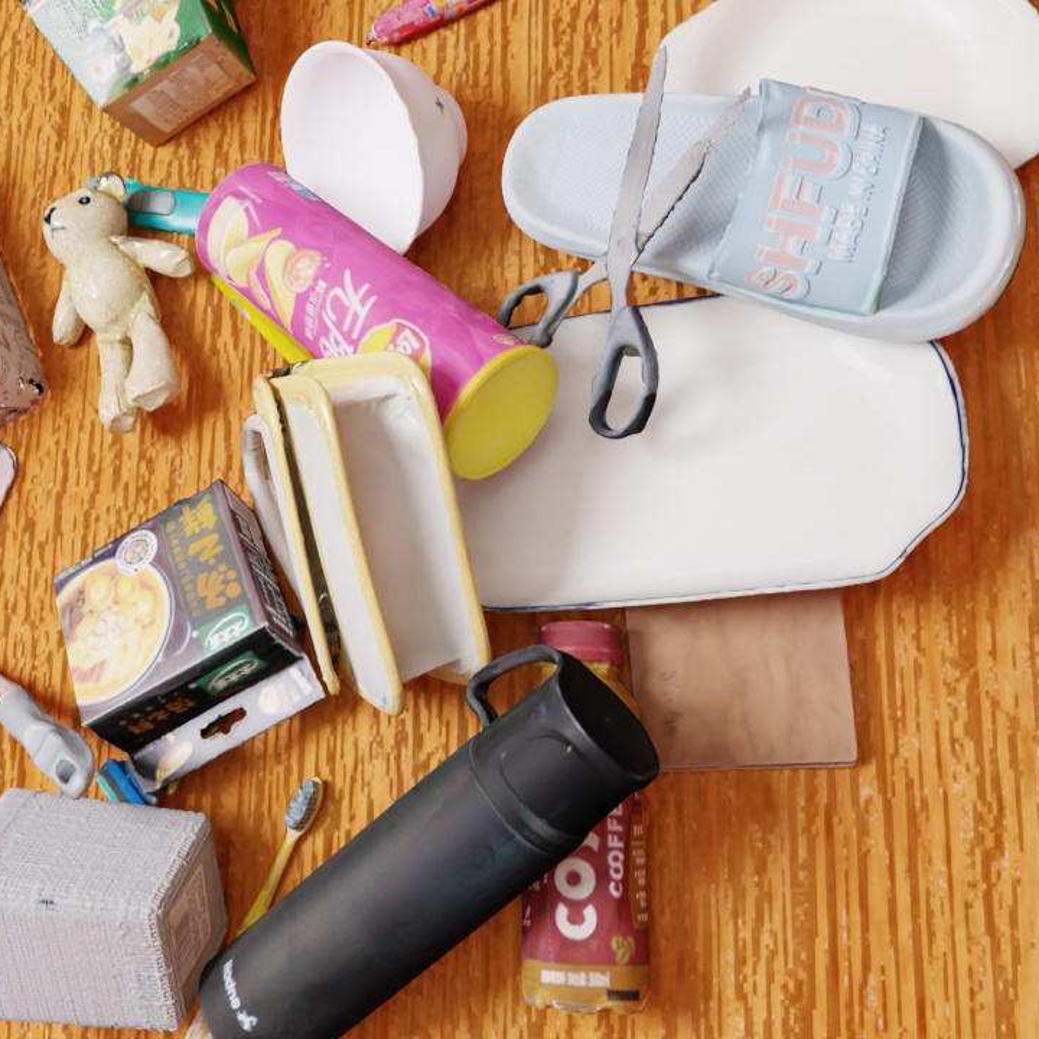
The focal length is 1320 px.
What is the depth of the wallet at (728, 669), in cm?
63.0
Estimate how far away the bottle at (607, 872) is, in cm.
61.8
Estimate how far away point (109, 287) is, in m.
0.726
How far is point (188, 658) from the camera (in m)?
0.672
